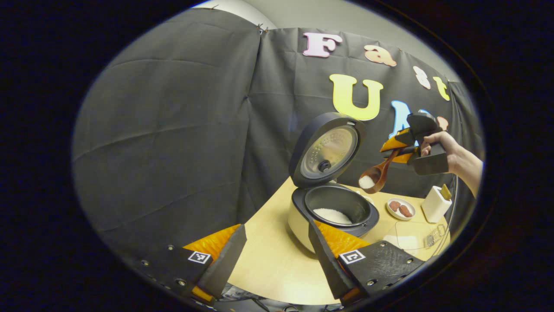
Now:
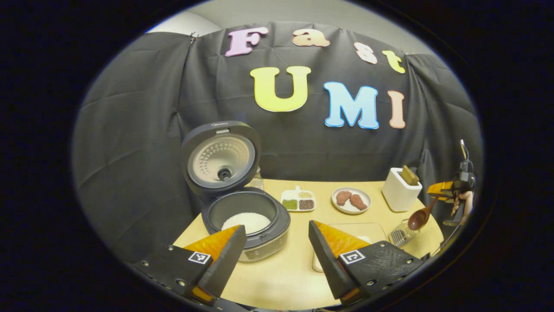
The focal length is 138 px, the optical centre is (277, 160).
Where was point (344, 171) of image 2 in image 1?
[394, 184]
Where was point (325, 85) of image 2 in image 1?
[392, 102]
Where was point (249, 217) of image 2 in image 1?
[328, 212]
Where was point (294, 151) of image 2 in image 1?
[360, 158]
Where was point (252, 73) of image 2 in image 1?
[331, 77]
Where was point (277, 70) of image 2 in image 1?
[354, 80]
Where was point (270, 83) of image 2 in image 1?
[348, 91]
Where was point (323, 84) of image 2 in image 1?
[391, 101]
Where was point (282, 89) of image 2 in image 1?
[358, 99]
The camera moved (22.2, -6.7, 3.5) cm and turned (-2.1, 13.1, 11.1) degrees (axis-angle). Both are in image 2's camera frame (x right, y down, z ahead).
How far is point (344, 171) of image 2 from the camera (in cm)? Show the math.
Same point in image 1: (394, 184)
Lens distortion: too large to triangulate
Estimated depth: about 86.9 cm
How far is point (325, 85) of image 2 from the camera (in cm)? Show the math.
Same point in image 1: (392, 102)
Lens distortion: too large to triangulate
Estimated depth: about 67.5 cm
